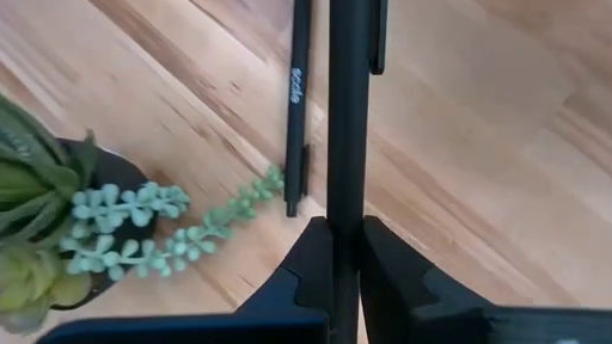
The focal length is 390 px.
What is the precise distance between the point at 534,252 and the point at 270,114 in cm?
15.8

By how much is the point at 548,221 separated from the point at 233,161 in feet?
0.573

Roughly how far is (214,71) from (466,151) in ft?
0.503

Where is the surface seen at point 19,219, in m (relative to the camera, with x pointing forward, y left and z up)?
(0.187, 0.139, -0.023)

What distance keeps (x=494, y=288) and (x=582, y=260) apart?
1.68 inches

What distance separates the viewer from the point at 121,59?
262mm

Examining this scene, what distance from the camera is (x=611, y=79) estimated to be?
0.170m

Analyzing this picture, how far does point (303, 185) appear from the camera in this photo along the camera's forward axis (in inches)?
8.83

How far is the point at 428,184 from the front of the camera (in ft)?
0.664

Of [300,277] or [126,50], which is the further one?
[126,50]

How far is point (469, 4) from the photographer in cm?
18.5

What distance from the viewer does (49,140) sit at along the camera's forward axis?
0.639ft

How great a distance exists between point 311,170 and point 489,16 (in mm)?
120

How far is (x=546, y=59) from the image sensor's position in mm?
178

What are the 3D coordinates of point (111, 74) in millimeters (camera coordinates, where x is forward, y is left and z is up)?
(266, 134, 67)

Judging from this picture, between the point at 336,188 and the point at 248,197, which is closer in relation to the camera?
the point at 336,188

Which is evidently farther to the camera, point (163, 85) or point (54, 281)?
point (163, 85)

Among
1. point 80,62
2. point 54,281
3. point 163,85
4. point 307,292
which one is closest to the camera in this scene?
point 307,292

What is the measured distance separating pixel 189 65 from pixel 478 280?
21.0cm

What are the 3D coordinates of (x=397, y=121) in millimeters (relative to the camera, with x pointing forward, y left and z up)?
(204, -48, 27)

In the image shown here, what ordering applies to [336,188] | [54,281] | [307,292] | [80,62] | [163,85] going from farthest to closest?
[80,62]
[163,85]
[54,281]
[336,188]
[307,292]

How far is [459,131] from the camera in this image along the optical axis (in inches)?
7.64

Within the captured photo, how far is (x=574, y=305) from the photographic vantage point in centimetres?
18.7
